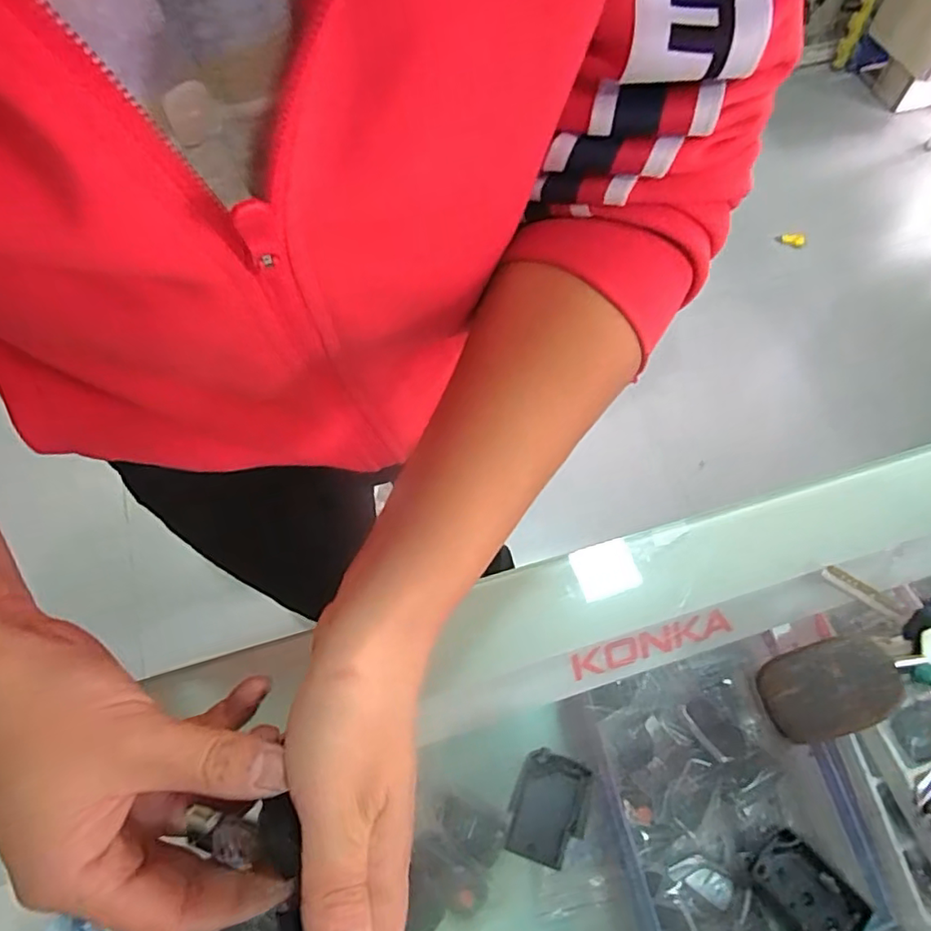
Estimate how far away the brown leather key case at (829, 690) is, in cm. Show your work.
Opposite edges: (764, 711), (897, 668)
Physical size ~ 6.2 cm
Apparent size = sqrt((897 - 764)**2 + (711 - 668)**2) = 140 px
Focal length ~ 590 px
Depth = focal length * physical size / apparent size = 590 * 6.2 / 140 = 26.1 cm
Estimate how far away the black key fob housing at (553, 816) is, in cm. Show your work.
Opposite edges: (568, 757), (532, 862)
Physical size ~ 4.6 cm
Apparent size = sqrt((568 - 532)**2 + (862 - 757)**2) = 111 px
Depth = focal length * physical size / apparent size = 590 * 4.6 / 111 = 24.5 cm
